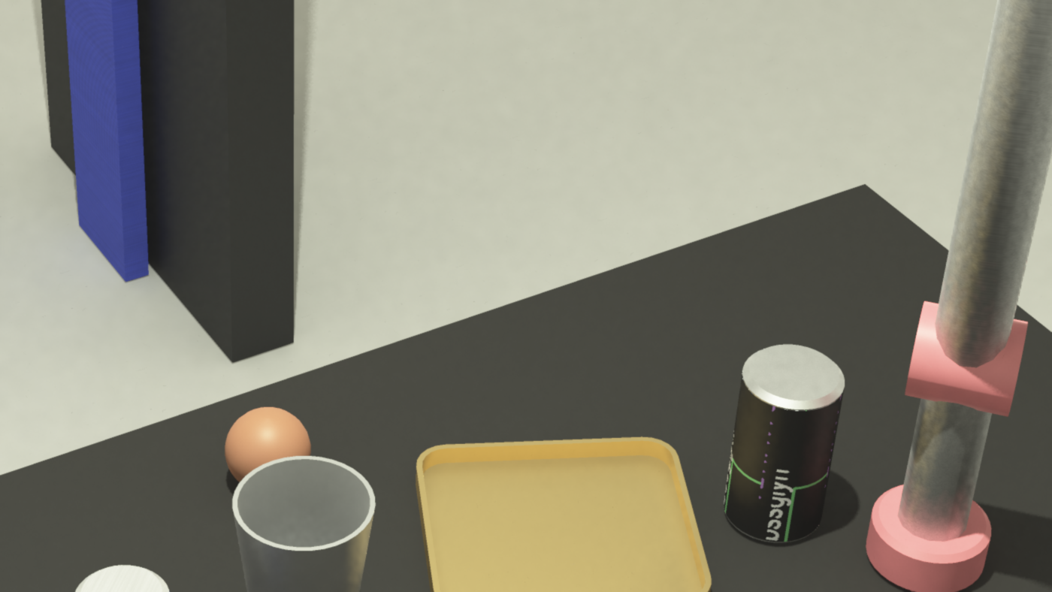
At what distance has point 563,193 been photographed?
3.51 meters

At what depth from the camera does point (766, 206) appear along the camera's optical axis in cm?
351.2

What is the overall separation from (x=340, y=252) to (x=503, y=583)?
1.82 m

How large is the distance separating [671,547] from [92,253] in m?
1.86

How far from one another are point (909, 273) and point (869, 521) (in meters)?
0.29

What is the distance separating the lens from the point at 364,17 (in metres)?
3.87

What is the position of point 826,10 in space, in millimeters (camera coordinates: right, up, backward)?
(489, 464, -3974)

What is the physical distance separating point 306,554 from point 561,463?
28.7 centimetres

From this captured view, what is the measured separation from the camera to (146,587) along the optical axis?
136.1cm

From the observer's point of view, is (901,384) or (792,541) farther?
(901,384)

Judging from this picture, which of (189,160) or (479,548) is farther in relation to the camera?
(189,160)

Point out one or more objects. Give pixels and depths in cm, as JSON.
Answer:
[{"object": "can", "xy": [783, 442], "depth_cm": 156.4}]

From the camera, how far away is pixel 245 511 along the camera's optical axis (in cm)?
147.6

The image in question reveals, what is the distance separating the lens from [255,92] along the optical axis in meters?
2.93

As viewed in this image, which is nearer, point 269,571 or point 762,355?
point 269,571

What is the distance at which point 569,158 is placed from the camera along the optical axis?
3.58m

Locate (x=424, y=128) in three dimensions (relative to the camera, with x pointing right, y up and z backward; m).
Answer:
(-0.151, 0.248, -3.623)

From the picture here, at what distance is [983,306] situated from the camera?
1444mm
